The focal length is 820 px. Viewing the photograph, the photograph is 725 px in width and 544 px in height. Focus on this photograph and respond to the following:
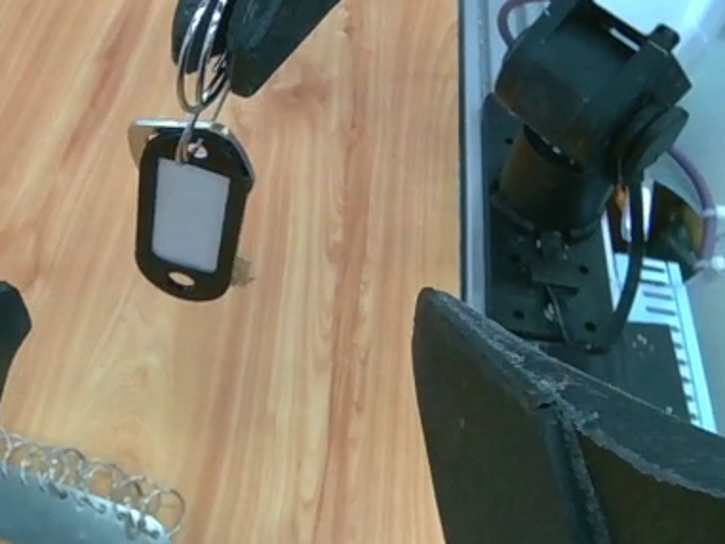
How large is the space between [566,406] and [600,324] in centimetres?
41.5

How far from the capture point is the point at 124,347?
44.4 cm

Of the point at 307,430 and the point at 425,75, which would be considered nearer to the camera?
the point at 307,430

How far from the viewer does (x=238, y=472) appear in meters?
0.416

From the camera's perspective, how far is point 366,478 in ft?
1.406

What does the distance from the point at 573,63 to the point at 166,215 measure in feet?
1.066

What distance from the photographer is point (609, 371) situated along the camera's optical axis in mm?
485

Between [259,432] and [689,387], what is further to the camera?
[689,387]

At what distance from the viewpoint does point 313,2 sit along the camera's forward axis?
132 millimetres

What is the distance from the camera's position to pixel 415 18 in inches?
25.98

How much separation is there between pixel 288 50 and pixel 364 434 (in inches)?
13.10

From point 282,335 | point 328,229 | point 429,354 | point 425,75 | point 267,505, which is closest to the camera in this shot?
point 429,354

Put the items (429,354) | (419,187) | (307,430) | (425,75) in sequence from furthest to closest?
(425,75)
(419,187)
(307,430)
(429,354)

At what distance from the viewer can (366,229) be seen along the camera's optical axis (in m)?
0.524

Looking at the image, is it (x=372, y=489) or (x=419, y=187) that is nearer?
(x=372, y=489)

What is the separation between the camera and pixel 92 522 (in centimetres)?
38.4

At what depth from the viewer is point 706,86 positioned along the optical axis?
0.655 metres

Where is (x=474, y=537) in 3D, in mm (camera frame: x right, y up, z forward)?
(15, -36, 121)

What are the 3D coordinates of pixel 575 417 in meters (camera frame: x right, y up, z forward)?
(0.022, -0.016, 0.096)

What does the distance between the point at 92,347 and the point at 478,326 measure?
35.4 centimetres

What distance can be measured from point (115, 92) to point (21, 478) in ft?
0.937

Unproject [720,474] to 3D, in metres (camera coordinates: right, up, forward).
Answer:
(0.031, -0.018, 0.080)

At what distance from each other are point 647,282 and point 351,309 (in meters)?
0.183
